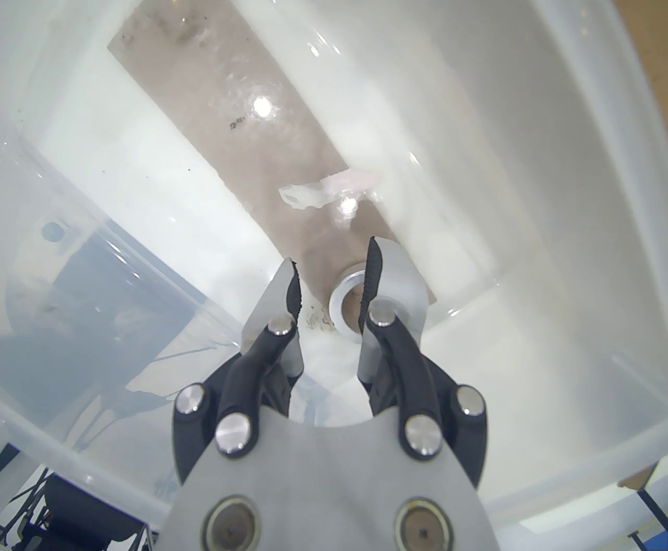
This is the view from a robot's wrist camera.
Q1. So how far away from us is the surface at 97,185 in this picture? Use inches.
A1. 5.2

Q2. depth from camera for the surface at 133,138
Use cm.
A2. 12.3

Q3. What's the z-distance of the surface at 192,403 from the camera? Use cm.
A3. 6.6

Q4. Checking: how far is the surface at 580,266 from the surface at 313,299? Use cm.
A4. 16.2

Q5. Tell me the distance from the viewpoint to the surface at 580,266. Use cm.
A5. 14.2

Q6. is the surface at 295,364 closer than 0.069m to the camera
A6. No

